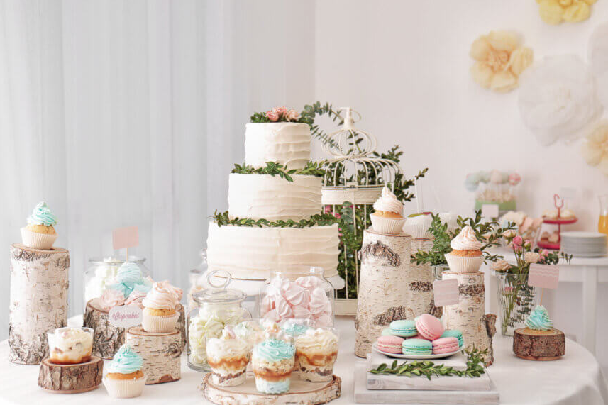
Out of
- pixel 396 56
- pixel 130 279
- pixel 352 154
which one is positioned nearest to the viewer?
pixel 130 279

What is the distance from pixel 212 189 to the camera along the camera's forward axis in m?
4.06

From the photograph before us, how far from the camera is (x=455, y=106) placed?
4485 millimetres

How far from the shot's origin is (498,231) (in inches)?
79.7

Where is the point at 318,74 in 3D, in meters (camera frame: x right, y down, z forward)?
(0.12, -1.00, 5.16)

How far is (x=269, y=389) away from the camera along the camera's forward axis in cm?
144

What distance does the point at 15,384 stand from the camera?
5.23 feet

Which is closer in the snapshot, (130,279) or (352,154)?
(130,279)

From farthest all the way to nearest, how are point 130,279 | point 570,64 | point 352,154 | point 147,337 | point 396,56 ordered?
1. point 396,56
2. point 570,64
3. point 352,154
4. point 130,279
5. point 147,337

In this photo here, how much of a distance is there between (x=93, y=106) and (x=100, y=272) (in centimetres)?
148

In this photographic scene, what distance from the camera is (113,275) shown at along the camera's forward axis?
199 cm

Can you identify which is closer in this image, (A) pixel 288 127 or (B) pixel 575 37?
(A) pixel 288 127

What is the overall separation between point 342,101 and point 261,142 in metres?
2.94

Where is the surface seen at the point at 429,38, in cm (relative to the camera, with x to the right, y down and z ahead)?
(87, -114, 460)

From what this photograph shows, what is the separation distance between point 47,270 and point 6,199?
126 centimetres

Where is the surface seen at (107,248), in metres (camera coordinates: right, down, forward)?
(-0.98, 0.23, 3.31)

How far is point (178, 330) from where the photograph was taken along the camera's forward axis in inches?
64.5

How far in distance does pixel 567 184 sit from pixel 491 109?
0.69 m

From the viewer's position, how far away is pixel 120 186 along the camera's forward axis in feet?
11.2

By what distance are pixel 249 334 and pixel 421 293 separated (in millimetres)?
736

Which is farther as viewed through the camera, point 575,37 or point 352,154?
point 575,37

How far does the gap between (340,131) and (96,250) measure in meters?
1.42

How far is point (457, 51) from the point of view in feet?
14.7
